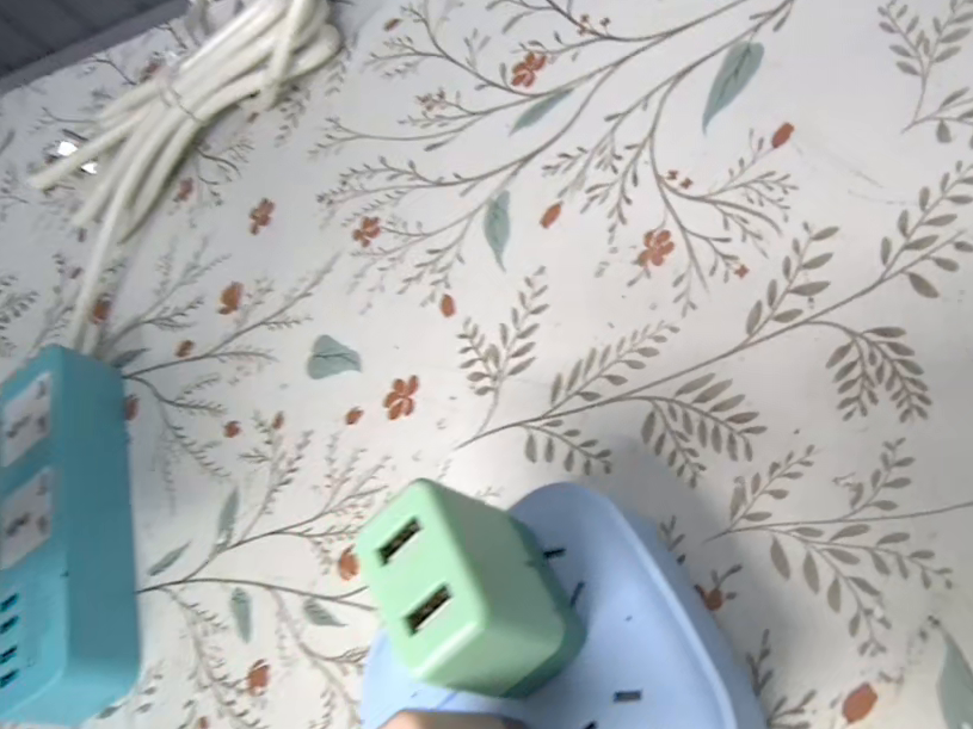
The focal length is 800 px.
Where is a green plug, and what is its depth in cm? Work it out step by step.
Pixel: (466, 597)
Endpoints: (405, 488), (520, 696)
Span in pixels = √((520 - 405)² + (696 - 488)²) = 238 px
Actual span ≈ 5.5 cm
Distance = focal length × actual span / span in pixels = 800 × 5.5 / 238 = 18.5 cm
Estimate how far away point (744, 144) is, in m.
0.261
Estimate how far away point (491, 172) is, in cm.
31.3
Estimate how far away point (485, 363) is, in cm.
28.8
